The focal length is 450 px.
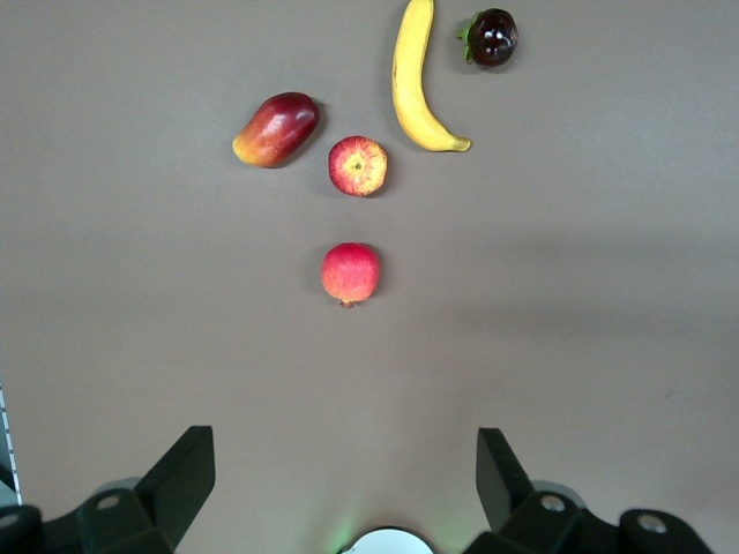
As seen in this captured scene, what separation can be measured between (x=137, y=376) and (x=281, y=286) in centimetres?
28.4

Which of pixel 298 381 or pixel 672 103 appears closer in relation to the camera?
pixel 672 103

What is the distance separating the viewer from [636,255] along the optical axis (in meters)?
0.594

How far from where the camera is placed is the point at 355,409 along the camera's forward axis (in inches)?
26.88

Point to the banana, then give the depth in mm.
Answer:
(413, 81), 543 mm

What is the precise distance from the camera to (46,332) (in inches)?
27.62

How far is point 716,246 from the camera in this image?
0.582m

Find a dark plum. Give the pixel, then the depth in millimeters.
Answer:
(492,37), 508 millimeters

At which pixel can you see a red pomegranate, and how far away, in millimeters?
[350,272], 568 millimeters

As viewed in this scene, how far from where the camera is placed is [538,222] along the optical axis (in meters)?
0.597

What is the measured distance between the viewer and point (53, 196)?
0.651m

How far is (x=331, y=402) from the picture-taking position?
684 mm

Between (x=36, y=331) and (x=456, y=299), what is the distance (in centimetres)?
65.7

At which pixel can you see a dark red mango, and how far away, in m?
(276, 128), 0.547 m

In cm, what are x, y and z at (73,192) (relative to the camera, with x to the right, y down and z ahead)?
(-43.7, -13.1, 64.7)

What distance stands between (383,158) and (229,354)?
376 mm

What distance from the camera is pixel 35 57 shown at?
61.0 centimetres

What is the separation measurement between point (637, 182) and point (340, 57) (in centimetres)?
41.8

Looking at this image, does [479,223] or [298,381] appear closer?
[479,223]

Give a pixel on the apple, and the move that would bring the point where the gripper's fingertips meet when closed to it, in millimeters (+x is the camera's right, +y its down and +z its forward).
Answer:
(358, 165), offset (-7, -203, 378)

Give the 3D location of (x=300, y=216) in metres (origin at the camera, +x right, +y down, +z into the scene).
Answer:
(-0.101, -0.092, 0.626)
